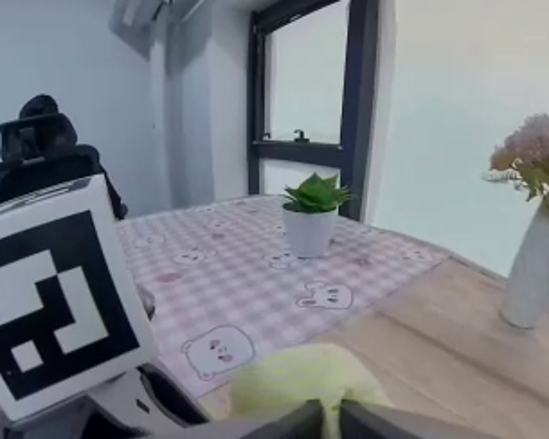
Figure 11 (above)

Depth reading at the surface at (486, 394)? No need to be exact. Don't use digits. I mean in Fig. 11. seven inches
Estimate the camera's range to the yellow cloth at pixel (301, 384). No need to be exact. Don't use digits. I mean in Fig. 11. four inches
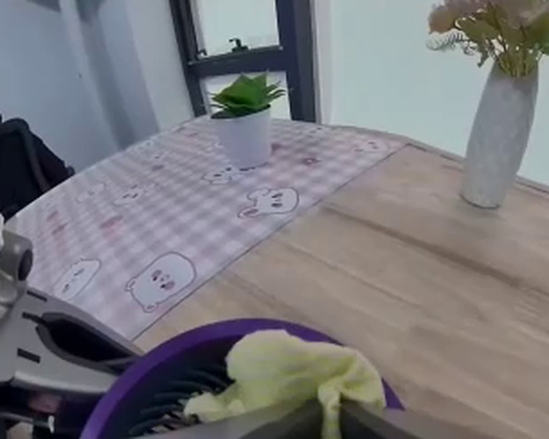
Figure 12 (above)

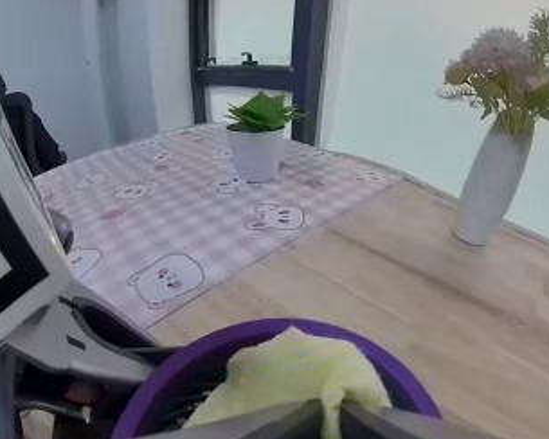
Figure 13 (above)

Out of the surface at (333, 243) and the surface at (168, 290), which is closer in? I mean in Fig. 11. the surface at (168, 290)
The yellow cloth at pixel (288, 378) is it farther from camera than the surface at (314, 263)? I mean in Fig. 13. no
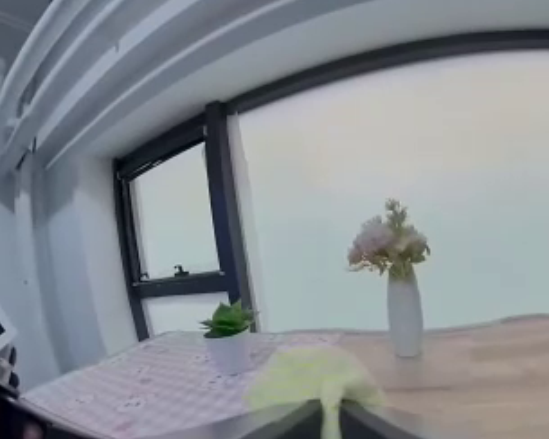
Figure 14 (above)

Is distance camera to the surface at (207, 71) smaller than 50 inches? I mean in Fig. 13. no
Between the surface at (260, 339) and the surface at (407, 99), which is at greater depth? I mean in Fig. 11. the surface at (407, 99)
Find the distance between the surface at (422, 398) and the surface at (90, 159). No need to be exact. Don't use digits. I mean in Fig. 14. eighty-six inches
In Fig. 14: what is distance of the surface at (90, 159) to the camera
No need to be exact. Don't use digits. sixty-nine inches
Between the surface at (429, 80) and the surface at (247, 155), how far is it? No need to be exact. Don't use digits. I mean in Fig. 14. thirty-seven inches
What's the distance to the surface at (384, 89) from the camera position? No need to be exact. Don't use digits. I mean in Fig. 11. forty-two inches
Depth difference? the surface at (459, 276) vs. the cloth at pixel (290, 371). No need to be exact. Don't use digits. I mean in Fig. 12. five inches
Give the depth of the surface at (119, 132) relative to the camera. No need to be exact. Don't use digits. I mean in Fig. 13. eighty-seven inches
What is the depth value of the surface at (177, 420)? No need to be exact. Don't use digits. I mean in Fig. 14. sixteen inches
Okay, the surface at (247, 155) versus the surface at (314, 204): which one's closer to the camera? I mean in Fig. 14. the surface at (314, 204)
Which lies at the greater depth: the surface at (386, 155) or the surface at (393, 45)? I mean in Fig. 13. the surface at (386, 155)
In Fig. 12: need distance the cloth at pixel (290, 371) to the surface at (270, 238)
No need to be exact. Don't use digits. nine inches
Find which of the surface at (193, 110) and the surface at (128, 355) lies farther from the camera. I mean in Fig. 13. the surface at (193, 110)
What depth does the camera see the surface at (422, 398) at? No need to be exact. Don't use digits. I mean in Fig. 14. thirteen inches
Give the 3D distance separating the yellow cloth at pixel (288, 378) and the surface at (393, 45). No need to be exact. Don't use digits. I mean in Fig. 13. forty-four inches
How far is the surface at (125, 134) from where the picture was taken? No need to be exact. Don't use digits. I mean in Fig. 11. eighty-nine inches
